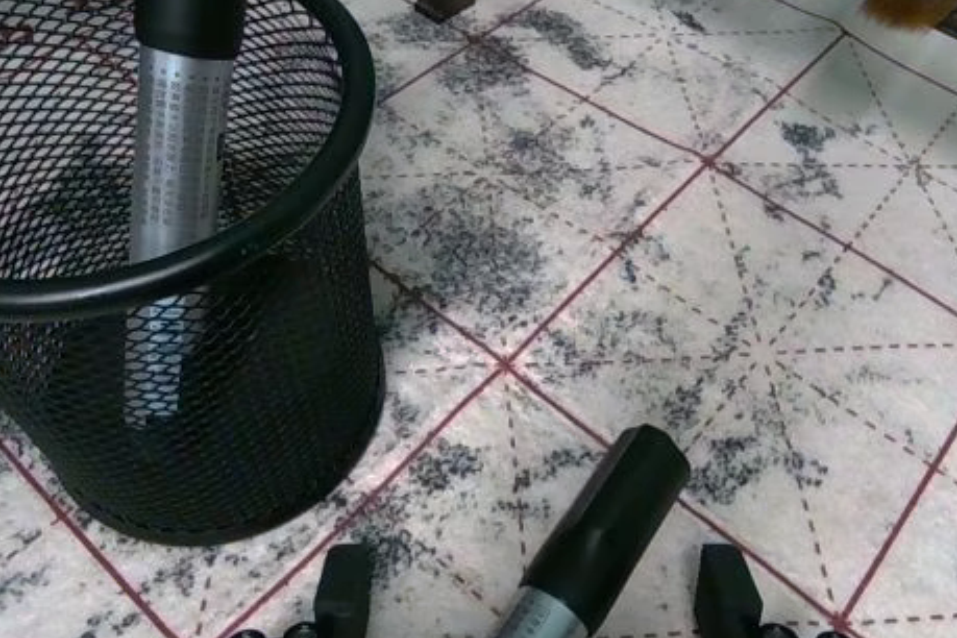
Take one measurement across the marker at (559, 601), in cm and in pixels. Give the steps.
Actual size ≈ 1.8 cm
Endpoints: (524, 579), (598, 625)
Size in the image = √((598 - 524)² + (625 - 579)²) = 87 px
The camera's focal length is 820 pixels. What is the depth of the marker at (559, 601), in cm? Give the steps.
Depth = focal length · actual size / size in the image = 820 · 1.8 / 87 = 17.0 cm
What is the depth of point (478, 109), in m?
0.28
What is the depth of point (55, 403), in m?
0.14
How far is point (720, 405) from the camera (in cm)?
21.3
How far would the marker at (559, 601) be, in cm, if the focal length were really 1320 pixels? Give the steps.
Depth = focal length · actual size / size in the image = 1320 · 1.8 / 87 = 27.3 cm
